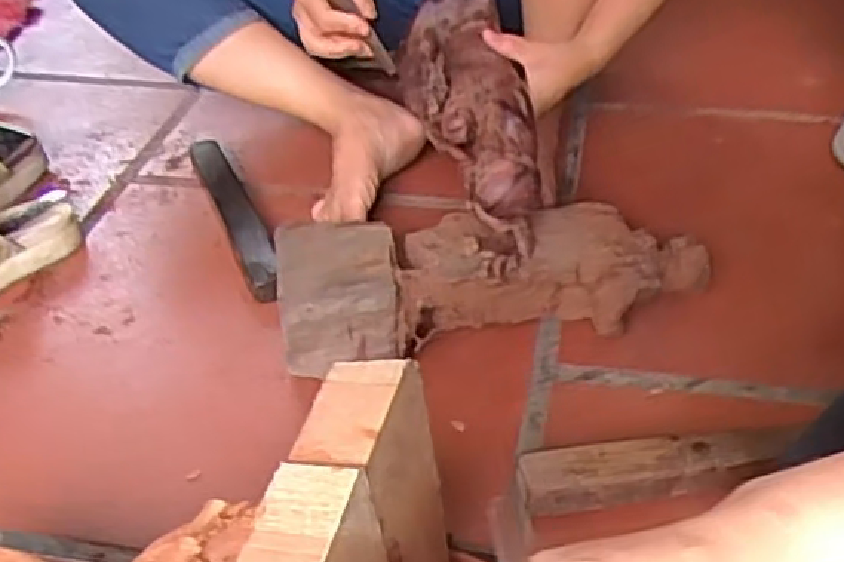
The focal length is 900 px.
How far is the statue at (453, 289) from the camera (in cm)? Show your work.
Edges: (277, 305), (703, 245)
Actual size ~ 38.2 cm
Size in pixels = sqrt((703 - 277)**2 + (305 - 245)**2) = 430 px
Distance = focal length * actual size / size in pixels = 900 * 38.2 / 430 = 80.0 cm
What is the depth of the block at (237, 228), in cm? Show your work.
Edges: (202, 139), (275, 300)
Actual size ~ 18.6 cm
Size in pixels = sqrt((275 - 202)**2 + (300 - 139)**2) = 177 px
Distance = focal length * actual size / size in pixels = 900 * 18.6 / 177 = 94.6 cm
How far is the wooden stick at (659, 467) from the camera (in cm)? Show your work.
Edges: (519, 487), (781, 454)
Actual size ~ 20.1 cm
Size in pixels = sqrt((781 - 519)**2 + (487 - 454)**2) = 264 px
Distance = focal length * actual size / size in pixels = 900 * 20.1 / 264 = 68.5 cm
